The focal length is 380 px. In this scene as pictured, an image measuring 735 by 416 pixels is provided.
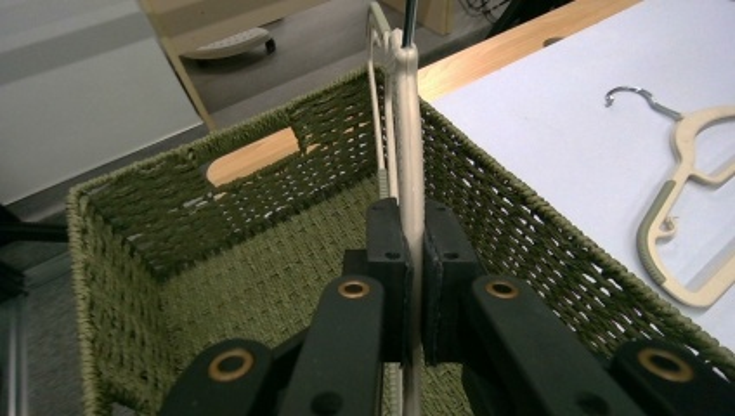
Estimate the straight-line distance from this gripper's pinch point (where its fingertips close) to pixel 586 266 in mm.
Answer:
148

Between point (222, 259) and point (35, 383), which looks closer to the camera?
point (222, 259)

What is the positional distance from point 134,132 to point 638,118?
1.421 m

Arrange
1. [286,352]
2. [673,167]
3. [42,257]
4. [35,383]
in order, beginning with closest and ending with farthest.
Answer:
[286,352] → [673,167] → [35,383] → [42,257]

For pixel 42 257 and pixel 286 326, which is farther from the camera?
pixel 42 257

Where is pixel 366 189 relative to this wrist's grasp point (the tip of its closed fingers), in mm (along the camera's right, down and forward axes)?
(-10, -24, 275)

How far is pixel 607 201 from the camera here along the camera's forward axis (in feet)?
1.171

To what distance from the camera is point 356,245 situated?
347 mm

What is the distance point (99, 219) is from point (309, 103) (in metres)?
0.180

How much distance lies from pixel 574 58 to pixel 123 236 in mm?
574

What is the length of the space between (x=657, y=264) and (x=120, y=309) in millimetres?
406

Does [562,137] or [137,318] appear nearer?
[137,318]

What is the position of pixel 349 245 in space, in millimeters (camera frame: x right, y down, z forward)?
(-16, 35, 348)

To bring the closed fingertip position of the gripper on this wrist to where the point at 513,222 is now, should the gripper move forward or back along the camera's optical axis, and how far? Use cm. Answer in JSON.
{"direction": "forward", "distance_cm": 13.6}

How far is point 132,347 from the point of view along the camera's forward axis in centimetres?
23.2

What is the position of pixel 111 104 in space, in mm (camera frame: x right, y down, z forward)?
(-822, -330, 1202)

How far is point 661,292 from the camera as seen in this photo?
29.8 cm

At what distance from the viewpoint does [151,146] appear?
1.356 metres

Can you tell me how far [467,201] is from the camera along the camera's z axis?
288mm

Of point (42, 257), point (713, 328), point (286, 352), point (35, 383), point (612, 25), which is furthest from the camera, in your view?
point (42, 257)

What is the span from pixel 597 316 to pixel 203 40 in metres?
1.407

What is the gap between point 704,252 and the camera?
1.034ft

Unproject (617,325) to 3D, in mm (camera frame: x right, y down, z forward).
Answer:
(141, 66, 209)

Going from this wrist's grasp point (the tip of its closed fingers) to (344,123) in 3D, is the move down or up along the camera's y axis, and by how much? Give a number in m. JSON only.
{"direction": "up", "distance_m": 0.083}

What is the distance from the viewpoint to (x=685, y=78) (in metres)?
0.462

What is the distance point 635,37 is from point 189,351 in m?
0.678

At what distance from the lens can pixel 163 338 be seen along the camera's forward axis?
294mm
